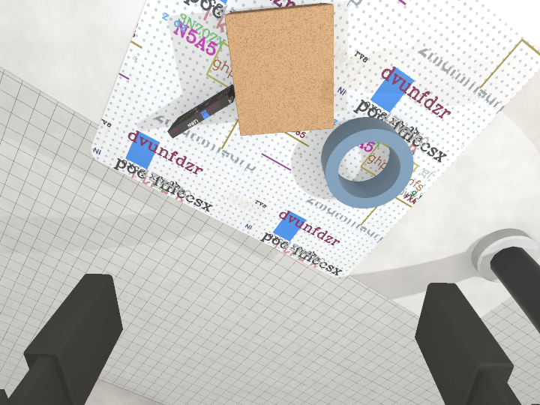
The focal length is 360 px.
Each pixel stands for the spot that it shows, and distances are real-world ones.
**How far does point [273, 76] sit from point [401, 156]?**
18.5 centimeters.

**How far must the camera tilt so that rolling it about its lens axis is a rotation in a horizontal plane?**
30 deg.

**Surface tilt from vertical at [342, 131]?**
0 deg.

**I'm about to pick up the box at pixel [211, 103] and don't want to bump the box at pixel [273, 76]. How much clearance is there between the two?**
0.6 centimeters.

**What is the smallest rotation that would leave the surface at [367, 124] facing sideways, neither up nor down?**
0 deg.

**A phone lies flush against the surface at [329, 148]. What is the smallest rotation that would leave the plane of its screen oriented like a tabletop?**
89 deg.

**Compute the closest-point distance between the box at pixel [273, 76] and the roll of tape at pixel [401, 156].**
2.9 centimeters.

